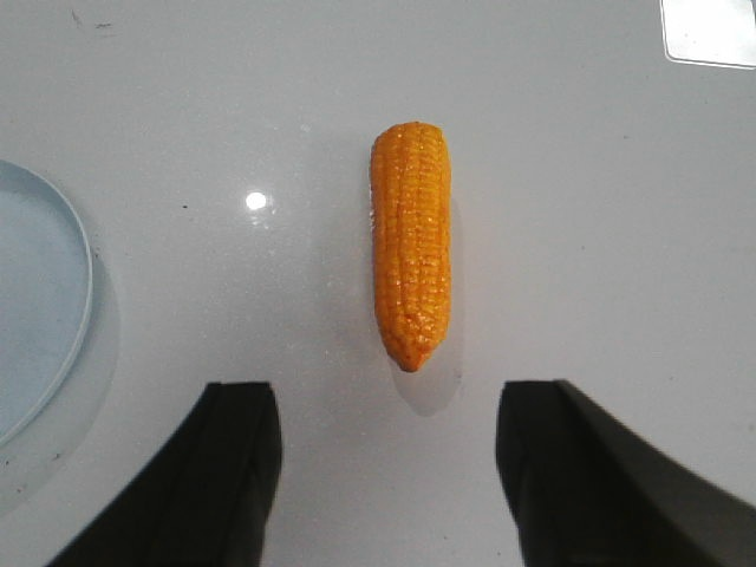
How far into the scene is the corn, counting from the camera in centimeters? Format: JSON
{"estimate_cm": 29}
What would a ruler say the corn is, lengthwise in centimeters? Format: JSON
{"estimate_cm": 13}
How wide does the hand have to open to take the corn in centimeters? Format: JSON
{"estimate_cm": 4}
